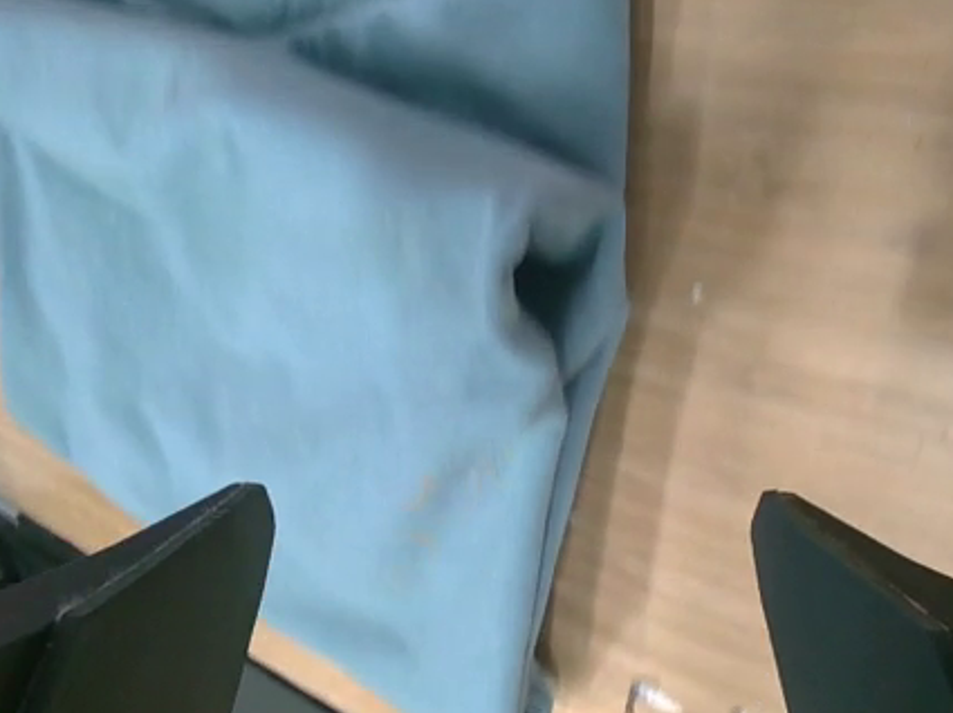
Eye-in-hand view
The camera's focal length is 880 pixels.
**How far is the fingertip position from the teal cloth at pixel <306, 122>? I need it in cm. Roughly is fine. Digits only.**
10

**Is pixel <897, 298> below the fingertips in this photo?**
no

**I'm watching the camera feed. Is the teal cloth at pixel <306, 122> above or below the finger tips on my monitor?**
above

